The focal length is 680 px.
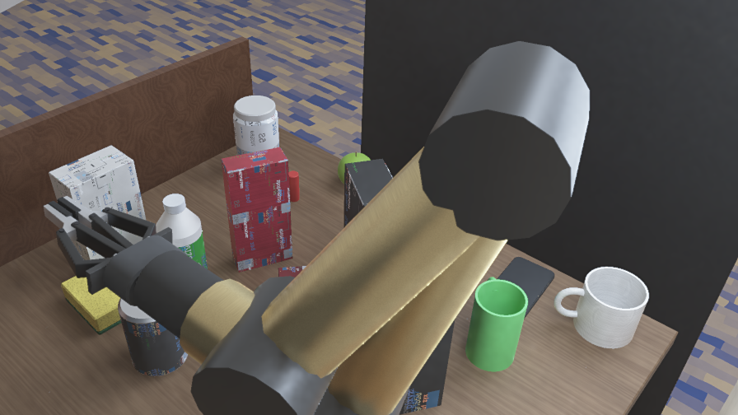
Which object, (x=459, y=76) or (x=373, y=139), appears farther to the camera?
(x=373, y=139)

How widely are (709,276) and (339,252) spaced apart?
1023 millimetres

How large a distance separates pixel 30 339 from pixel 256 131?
0.48 metres

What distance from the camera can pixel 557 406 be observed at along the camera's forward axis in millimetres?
886

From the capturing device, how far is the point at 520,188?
1.301ft

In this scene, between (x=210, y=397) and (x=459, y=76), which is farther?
(x=459, y=76)

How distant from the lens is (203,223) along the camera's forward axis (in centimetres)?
115.5

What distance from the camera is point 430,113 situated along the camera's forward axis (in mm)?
1517

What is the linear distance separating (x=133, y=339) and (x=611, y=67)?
0.89 metres

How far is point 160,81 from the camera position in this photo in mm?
1238

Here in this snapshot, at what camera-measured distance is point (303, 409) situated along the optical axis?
47.9 centimetres

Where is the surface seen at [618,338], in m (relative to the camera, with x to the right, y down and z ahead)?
(0.350, 0.184, 0.955)

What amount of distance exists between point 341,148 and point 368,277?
2.02m

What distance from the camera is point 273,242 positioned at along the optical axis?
1.05 meters

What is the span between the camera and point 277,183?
99.2cm

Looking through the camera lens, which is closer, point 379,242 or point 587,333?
point 379,242

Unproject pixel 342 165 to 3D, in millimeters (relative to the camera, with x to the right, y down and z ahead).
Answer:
(-48, -74, 1220)
